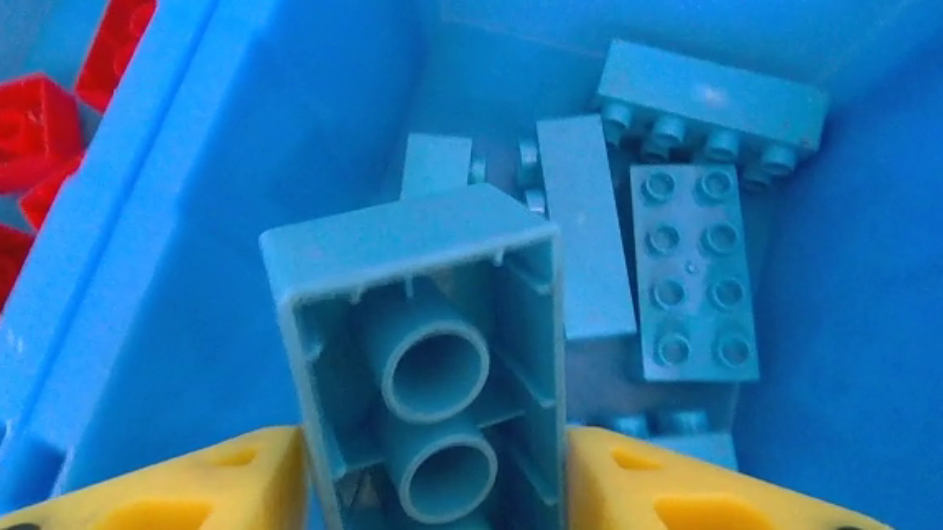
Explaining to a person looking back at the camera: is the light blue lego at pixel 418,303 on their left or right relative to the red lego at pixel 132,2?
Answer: Left
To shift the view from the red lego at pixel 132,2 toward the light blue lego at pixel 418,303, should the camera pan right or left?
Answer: Right
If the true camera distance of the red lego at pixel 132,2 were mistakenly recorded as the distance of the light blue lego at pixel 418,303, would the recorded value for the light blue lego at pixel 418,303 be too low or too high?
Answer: Too high
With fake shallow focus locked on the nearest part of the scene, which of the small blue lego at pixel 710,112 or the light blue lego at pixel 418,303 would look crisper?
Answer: The light blue lego
